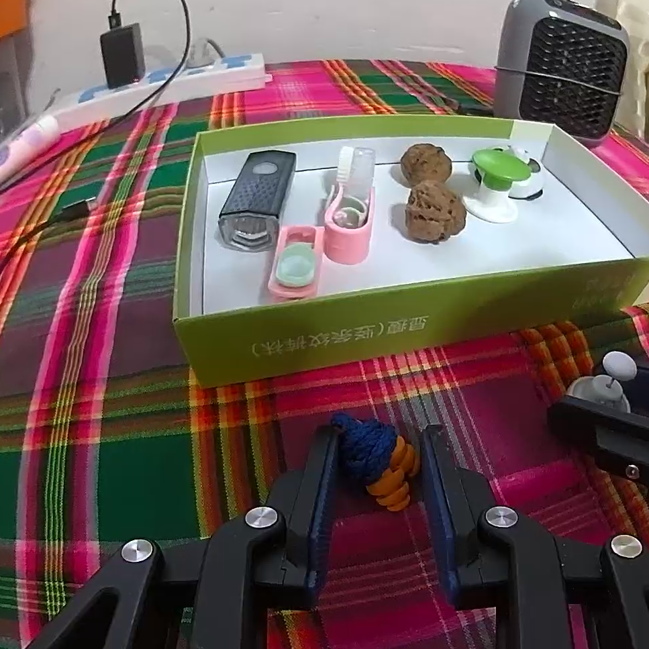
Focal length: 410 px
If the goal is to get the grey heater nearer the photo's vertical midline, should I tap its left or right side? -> right
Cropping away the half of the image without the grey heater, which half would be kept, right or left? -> right
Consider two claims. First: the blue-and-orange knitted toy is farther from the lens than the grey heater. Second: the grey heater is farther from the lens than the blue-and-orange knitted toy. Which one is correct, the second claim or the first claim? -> the second claim
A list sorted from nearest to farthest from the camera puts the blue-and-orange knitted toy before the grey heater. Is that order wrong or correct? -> correct
